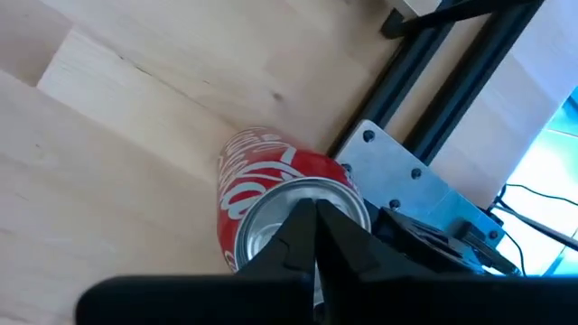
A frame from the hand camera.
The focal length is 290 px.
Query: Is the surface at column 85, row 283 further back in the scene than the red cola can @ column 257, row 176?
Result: yes
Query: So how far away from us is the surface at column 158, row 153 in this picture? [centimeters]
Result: 20.0cm
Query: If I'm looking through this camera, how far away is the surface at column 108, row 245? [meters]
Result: 0.207m
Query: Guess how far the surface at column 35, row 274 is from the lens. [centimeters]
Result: 20.1cm
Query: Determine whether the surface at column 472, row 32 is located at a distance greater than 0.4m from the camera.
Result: no
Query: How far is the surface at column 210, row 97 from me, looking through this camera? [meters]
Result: 0.199m
